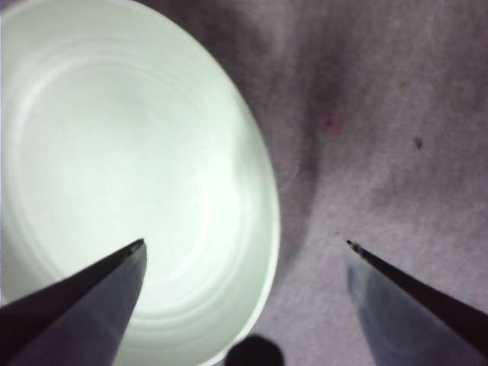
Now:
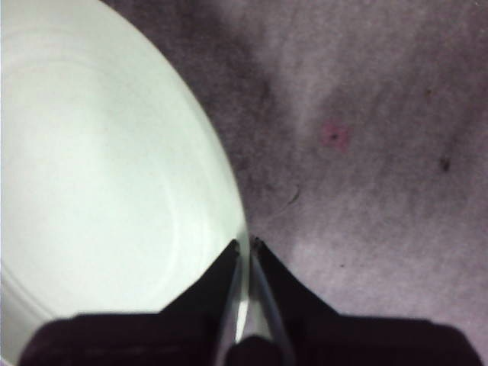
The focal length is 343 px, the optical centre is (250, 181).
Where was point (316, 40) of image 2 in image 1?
[314, 44]
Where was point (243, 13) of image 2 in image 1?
[255, 24]
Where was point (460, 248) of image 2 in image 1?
[433, 213]
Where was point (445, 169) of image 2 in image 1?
[419, 147]
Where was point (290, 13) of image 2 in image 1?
[293, 24]
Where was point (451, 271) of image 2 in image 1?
[427, 233]
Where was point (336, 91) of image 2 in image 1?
[330, 86]
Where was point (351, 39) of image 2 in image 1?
[342, 44]
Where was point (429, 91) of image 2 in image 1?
[404, 84]
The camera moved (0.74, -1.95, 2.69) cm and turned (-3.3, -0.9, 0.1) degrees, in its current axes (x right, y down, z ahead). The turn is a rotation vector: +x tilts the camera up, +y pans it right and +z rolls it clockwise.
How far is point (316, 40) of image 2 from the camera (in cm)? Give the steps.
Same point in image 1: (314, 44)
Lens distortion: small
Without the rotation = (314, 44) rotated by (3.3, 0.9, -0.1) degrees = (321, 20)
Disparity in y = 20 - 40 = -20 px
Pixels from centre = 20 - 181 = -161 px
Depth = (focal length * move down - pixels from centre * move ahead) / disparity = (343 * (-1.95) - (-161) * 2.69) / (-20) = (-668.85 - (-433.09)) / (-20) = -235.76 / (-20) = 11.8 cm
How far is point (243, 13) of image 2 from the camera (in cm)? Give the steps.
Same point in image 1: (255, 24)
Lens distortion: small
Without the rotation = (255, 24) rotated by (3.3, 0.9, -0.1) degrees = (260, -1)
Disparity in x = 260 - 243 = 17 px
Pixels from centre = 260 - 250 = 10 px
Depth = (focal length * move right - pixels from centre * move ahead) / disparity = (343 * 0.74 - 10 * 2.69) / 17 = (253.82 - 26.9) / 17 = 226.92 / 17 = 13.3 cm
